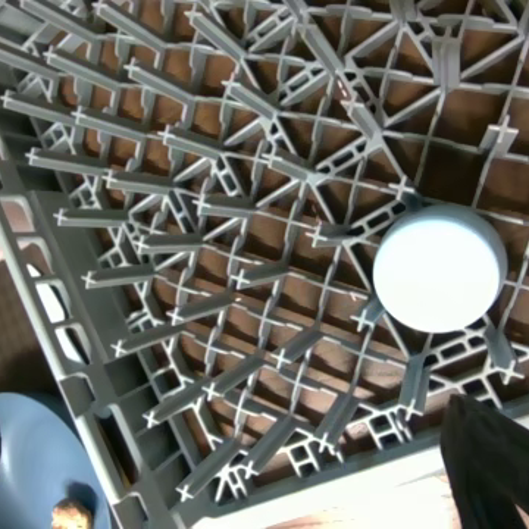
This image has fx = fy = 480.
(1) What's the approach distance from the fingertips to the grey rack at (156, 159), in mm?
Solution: Looks like 337 millimeters.
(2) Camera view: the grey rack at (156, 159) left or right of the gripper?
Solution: Left, judging by the image.
